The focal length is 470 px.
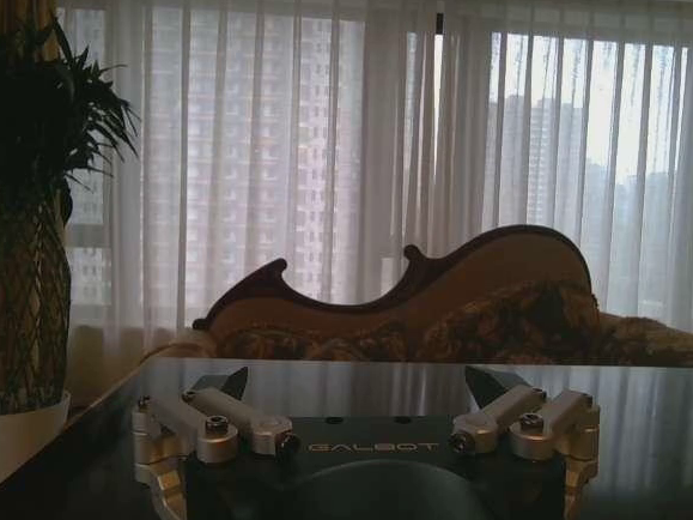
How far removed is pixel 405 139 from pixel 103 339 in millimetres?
1921

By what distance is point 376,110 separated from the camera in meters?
2.528

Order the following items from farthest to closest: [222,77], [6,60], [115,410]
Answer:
[222,77] > [6,60] > [115,410]

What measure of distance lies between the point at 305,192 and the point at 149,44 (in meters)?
1.086

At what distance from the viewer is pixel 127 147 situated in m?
2.371

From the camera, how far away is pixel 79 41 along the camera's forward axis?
7.683ft

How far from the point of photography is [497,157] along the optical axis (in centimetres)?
264.6

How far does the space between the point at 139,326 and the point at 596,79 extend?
9.307ft

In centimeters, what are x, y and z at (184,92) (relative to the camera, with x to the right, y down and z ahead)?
(-82.8, -85.5, 240.0)

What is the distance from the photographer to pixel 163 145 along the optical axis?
7.895 ft

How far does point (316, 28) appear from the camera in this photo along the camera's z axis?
2469 millimetres

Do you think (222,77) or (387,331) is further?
(222,77)

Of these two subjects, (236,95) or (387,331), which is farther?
(236,95)

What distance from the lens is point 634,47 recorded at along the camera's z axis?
8.824ft

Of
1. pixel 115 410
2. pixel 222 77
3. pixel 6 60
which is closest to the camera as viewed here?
pixel 115 410

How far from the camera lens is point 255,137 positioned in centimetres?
245.5

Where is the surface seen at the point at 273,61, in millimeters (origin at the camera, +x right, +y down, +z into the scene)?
(-380, -1028, 2450)

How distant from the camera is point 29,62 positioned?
5.064ft

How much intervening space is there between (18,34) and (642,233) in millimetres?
3098

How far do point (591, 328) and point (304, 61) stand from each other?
72.86 inches

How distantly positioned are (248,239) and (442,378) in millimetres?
1968

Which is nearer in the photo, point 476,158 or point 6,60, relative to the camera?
point 6,60

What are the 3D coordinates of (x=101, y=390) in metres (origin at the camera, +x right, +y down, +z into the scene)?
(-1.292, 0.683, 2.430)
